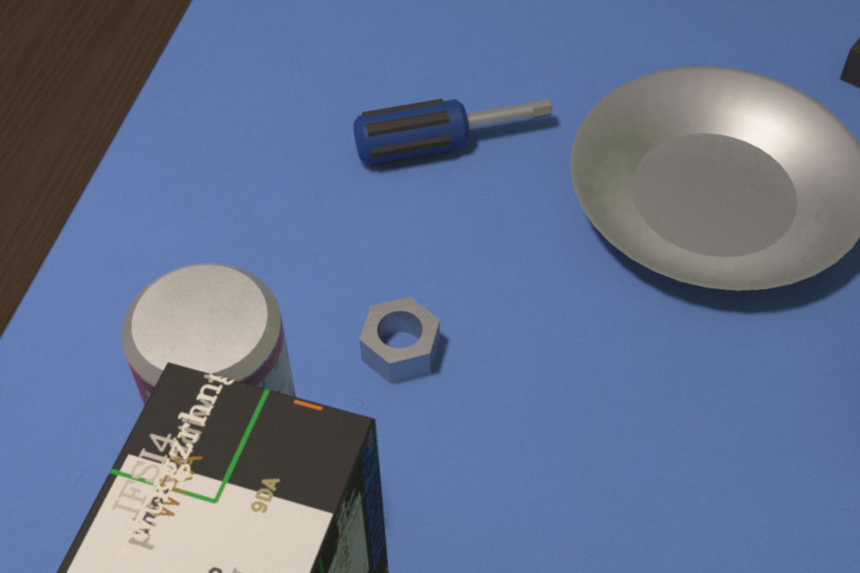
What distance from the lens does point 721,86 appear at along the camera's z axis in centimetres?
64.0

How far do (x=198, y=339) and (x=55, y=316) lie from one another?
19.7 centimetres

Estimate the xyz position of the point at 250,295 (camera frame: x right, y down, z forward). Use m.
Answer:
(-0.060, 0.003, 0.417)

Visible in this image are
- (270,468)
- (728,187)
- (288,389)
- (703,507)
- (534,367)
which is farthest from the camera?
(728,187)

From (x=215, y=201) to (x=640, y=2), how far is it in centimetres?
27.0

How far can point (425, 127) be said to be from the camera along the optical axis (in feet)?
2.020

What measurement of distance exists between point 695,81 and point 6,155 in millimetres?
1109

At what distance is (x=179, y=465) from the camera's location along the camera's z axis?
341 millimetres

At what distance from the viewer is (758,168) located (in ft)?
2.043

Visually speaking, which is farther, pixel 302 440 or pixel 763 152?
pixel 763 152

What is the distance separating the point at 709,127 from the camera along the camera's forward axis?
0.638 m

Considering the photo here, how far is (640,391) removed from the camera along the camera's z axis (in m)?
0.550

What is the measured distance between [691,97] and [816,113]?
63 millimetres

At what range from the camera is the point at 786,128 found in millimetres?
629

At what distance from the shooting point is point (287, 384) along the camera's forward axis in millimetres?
435

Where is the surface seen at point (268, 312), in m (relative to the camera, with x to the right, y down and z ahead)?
(-0.054, 0.009, 0.413)

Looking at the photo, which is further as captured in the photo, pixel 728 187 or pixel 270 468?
pixel 728 187

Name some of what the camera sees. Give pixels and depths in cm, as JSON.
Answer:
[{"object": "nut", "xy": [395, 322], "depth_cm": 56.3}]
